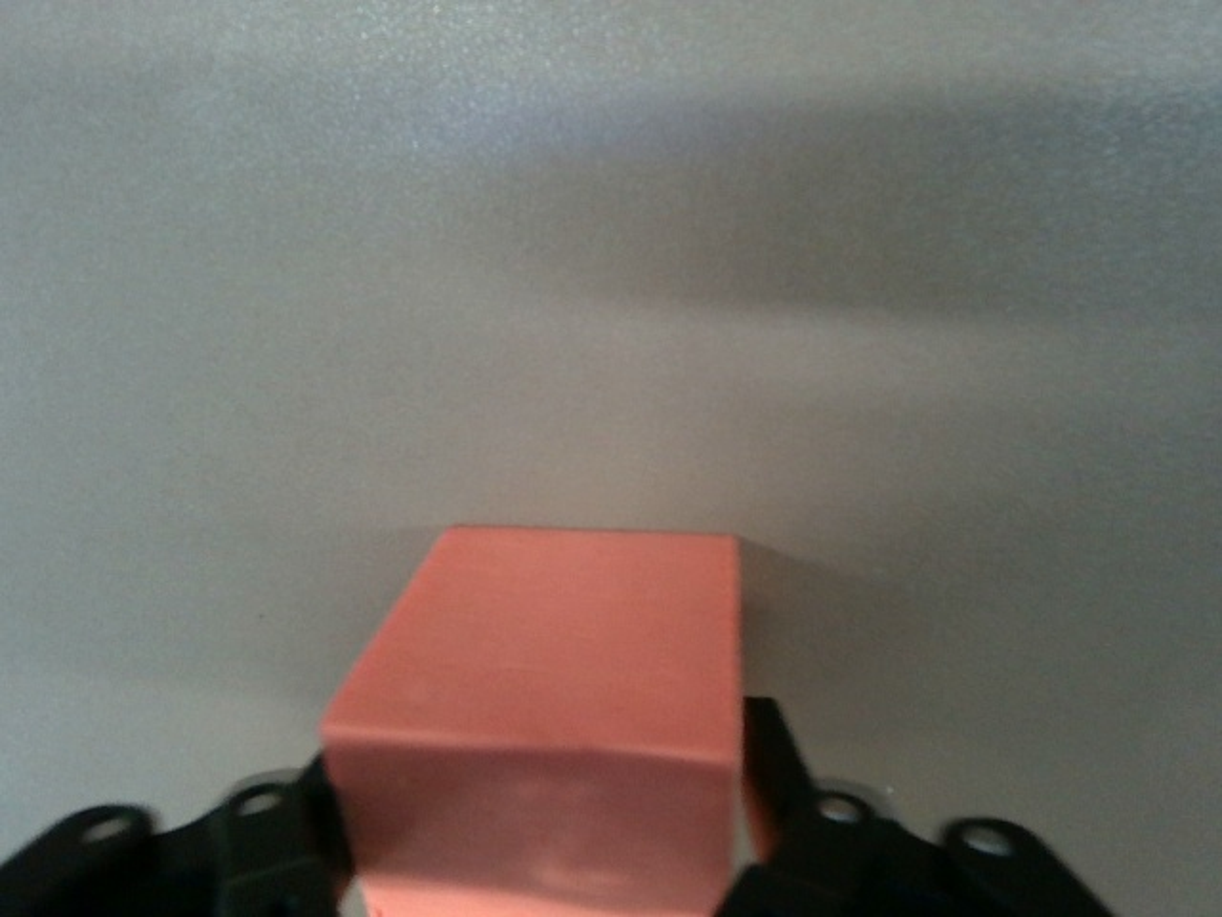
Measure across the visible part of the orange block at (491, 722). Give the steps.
Actual span ≈ 6.0 cm
Edge pixels: (323, 722), (739, 722)
Span in the image = 739 - 323 = 416 px
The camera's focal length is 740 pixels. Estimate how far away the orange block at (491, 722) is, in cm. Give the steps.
Distance = focal length × actual span / span in the image = 740 × 6.0 / 416 = 10.7 cm
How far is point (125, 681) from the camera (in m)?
0.189
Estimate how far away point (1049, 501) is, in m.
0.136
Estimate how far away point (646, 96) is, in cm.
11.7
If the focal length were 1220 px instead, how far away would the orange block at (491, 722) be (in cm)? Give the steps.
Distance = focal length × actual span / span in the image = 1220 × 6.0 / 416 = 17.6 cm
